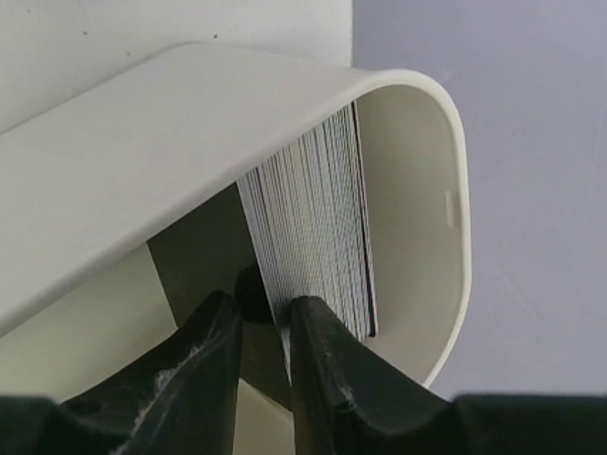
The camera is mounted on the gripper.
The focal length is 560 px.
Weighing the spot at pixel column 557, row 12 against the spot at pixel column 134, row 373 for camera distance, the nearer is the spot at pixel column 134, row 373.
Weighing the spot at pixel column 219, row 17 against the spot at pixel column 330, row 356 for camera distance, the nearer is the spot at pixel column 330, row 356.
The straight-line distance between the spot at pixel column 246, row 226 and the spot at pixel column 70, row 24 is 7.5 cm.
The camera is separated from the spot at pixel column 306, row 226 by 13.5 cm.
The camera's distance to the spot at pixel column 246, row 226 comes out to 12.4 cm.
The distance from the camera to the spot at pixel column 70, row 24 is 14.4 cm.
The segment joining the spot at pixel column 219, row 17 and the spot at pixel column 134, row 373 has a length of 12.4 cm.
